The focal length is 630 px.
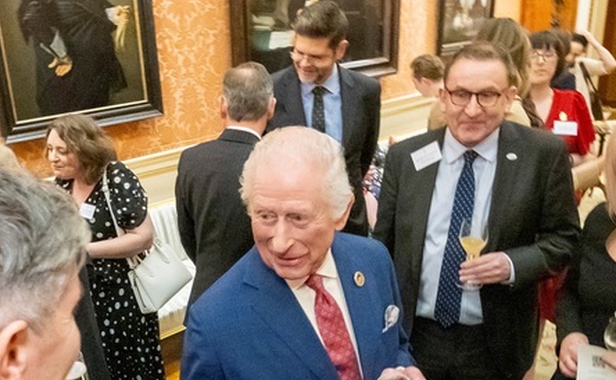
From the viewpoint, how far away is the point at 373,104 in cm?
382

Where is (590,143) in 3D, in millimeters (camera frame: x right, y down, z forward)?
(1718, -279, 3915)

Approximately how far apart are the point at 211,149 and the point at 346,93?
1163 millimetres

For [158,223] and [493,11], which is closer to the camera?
[158,223]

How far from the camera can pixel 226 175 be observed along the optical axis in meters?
2.78

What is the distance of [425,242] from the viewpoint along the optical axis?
7.81ft

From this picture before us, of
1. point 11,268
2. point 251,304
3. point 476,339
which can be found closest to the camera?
point 11,268

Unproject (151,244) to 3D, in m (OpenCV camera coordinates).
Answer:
(-0.78, 0.27, 3.09)

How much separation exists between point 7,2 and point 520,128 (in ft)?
8.99

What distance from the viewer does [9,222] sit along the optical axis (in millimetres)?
817

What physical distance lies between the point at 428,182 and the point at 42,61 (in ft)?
7.93

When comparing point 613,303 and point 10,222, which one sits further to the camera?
point 613,303

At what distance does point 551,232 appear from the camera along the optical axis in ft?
7.78

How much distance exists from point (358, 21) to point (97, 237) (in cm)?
329

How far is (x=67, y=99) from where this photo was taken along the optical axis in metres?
3.73

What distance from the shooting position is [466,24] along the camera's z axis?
6.69 m

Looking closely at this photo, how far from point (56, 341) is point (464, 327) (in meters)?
1.79

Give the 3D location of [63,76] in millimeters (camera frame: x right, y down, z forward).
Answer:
(-1443, -664, 3692)

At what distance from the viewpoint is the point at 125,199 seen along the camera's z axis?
293 cm

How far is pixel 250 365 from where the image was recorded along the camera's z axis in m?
1.47

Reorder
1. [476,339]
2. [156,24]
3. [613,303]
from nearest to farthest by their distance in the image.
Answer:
[613,303], [476,339], [156,24]

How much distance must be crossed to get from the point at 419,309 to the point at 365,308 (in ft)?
2.58

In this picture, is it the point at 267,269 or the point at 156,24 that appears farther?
the point at 156,24
